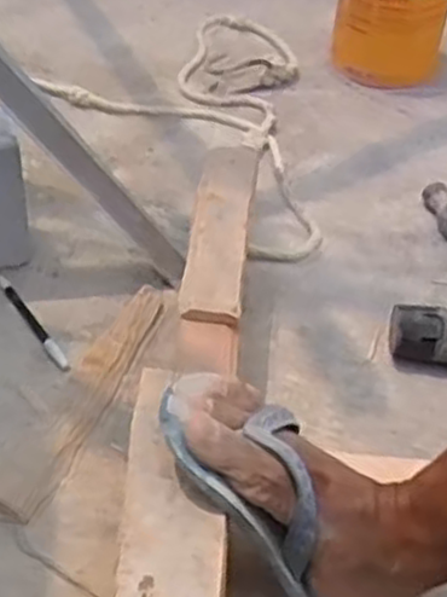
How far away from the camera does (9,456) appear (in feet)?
2.412

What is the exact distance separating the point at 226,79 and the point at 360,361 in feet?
1.631

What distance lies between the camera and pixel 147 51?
1.272m

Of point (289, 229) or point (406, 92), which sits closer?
point (289, 229)

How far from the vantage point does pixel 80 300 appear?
2.867 feet

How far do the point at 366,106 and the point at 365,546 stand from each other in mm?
714

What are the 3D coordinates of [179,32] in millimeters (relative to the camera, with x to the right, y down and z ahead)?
(-69, -427, 1331)

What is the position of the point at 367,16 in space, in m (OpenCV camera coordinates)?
(0.192, -0.376, 1.130)

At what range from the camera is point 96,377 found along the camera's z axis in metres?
0.789

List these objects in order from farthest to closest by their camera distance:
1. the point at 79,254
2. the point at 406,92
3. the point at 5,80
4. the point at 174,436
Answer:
1. the point at 406,92
2. the point at 79,254
3. the point at 5,80
4. the point at 174,436

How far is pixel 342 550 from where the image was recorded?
603 mm

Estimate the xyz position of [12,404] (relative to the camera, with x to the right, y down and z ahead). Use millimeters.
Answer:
(-193, 96, 776)

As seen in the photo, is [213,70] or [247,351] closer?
[247,351]

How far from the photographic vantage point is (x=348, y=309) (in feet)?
2.919

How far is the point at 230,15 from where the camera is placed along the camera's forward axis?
134.1cm

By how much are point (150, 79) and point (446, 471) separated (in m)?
0.812

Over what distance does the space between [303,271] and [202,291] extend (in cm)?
24.5

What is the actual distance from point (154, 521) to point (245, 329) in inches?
12.65

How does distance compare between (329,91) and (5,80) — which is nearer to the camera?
(5,80)

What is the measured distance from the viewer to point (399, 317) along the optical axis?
82.9cm

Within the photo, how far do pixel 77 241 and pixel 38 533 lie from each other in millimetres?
357

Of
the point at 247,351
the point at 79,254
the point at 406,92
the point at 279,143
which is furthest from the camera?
the point at 406,92

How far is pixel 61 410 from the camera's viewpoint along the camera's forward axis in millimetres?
766
